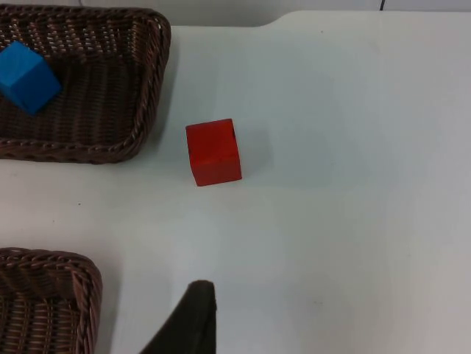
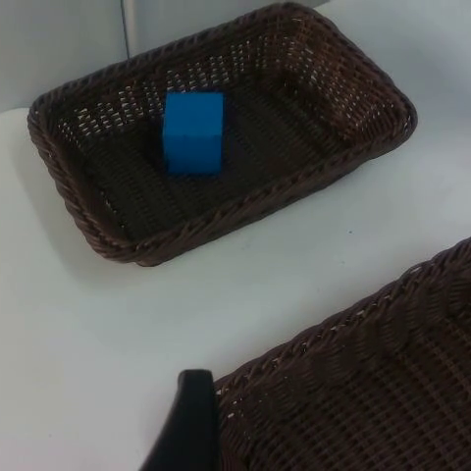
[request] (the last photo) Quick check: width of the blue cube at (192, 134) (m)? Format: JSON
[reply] {"answer_m": 0.048}
